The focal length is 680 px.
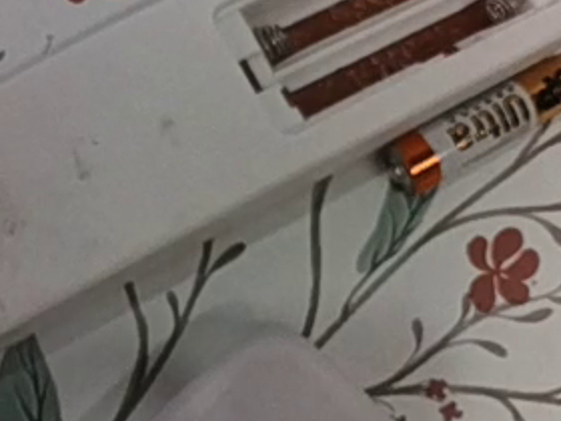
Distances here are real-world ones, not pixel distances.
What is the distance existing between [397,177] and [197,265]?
0.038m

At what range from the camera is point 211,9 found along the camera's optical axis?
0.102 meters

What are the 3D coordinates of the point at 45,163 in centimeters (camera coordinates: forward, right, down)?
(9.6, -3.5, -0.7)

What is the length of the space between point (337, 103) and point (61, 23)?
0.181ft

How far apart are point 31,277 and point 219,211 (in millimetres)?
29

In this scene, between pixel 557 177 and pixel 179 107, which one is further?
pixel 557 177

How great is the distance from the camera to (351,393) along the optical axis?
9.9 cm

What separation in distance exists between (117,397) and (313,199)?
0.049m

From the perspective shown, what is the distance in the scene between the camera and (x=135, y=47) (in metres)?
0.100

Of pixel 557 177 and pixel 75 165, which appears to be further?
pixel 557 177

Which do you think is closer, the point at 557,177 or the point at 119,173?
the point at 119,173

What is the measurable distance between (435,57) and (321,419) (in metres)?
0.059

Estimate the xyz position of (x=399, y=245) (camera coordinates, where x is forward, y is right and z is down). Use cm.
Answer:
(11.9, 2.1, 0.6)

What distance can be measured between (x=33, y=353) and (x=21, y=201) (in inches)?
1.25

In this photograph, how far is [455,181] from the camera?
122 millimetres

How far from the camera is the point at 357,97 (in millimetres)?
104

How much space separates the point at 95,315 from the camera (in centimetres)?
11.4

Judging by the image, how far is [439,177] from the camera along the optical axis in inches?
4.48

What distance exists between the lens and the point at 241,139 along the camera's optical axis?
0.326 feet

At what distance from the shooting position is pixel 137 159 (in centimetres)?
9.7

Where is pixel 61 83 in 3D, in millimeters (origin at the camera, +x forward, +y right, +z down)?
(99, -33, -19)
